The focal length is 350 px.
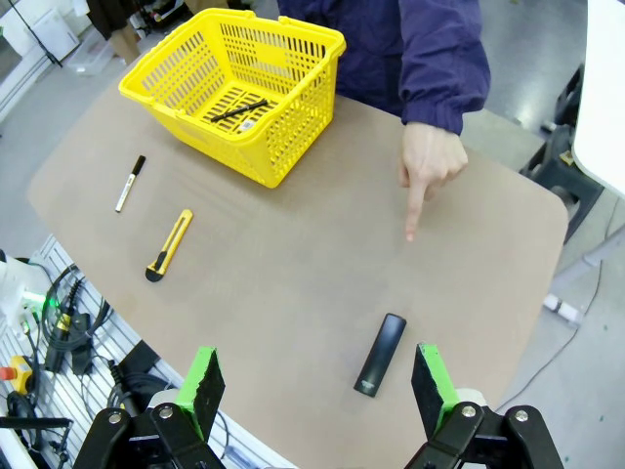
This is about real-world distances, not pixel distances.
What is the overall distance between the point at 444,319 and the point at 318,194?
0.288 metres

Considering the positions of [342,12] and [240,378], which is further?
[342,12]

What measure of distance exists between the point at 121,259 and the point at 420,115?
57.5 cm

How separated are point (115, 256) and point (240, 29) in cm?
50.2

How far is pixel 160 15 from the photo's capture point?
2.374 metres

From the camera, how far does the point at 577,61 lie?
1.824m

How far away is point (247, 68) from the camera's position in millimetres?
677

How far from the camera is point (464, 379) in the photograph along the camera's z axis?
0.451 meters

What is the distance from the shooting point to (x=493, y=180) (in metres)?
0.559

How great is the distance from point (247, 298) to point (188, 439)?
0.472 m

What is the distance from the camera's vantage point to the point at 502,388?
17.13 inches

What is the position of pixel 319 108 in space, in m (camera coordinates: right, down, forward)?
(0.011, -0.225, 0.560)

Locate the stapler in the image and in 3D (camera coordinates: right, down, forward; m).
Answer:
[381,354], at (0.088, 0.142, 0.441)

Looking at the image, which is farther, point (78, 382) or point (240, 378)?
point (78, 382)

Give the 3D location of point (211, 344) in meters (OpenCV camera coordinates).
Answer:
(-0.160, 0.156, 0.527)

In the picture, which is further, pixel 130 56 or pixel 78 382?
pixel 130 56

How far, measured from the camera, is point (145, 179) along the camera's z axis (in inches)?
26.79

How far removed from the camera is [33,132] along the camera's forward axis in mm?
2307
